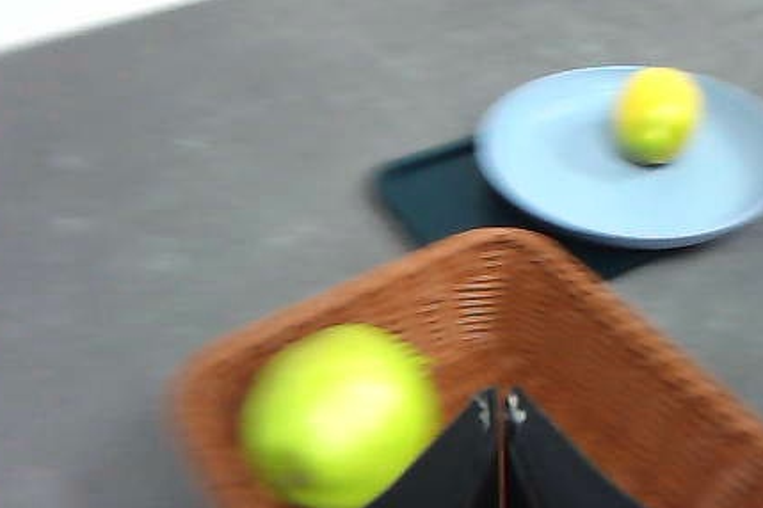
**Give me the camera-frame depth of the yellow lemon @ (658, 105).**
52.6 cm

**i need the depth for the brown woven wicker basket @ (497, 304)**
43.0 cm

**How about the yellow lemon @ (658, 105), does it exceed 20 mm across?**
yes

